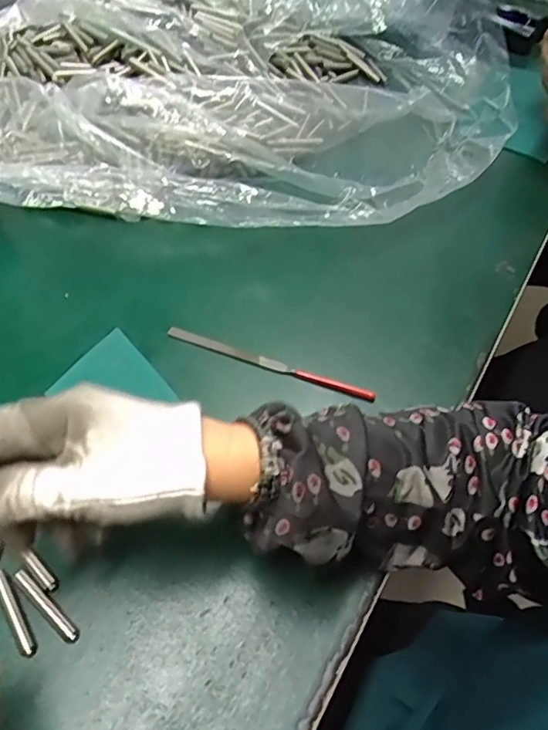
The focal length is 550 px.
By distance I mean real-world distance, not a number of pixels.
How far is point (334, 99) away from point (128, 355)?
1.210 feet

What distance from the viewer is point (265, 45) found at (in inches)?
21.87

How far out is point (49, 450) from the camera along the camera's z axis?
0.232m

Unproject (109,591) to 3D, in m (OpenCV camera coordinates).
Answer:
(-0.091, 0.126, 0.306)

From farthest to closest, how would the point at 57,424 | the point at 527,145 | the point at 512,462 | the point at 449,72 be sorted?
the point at 449,72
the point at 527,145
the point at 512,462
the point at 57,424

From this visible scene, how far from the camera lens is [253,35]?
569 millimetres

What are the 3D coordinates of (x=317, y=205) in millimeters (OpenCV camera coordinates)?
(38, -139, 481)

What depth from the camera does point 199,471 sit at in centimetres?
23.8

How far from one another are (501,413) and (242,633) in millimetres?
189

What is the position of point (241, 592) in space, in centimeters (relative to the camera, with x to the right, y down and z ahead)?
(-1.8, 12.8, 30.9)

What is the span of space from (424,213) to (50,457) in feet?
1.269

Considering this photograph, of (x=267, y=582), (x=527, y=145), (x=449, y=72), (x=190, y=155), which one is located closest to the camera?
(x=267, y=582)

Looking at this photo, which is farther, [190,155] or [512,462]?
[190,155]

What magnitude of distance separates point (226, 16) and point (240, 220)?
278 millimetres

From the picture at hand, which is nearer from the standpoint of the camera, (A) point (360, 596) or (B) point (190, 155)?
(A) point (360, 596)

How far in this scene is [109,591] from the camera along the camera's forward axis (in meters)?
0.305

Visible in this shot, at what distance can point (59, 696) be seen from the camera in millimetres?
278

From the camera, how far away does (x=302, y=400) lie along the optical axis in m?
0.392

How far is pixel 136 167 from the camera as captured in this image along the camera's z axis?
46.8 centimetres

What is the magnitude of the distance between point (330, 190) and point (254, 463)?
12.64 inches

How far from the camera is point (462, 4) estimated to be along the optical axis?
59.7 cm

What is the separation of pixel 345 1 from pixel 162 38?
0.695 ft

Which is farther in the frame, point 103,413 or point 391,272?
point 391,272
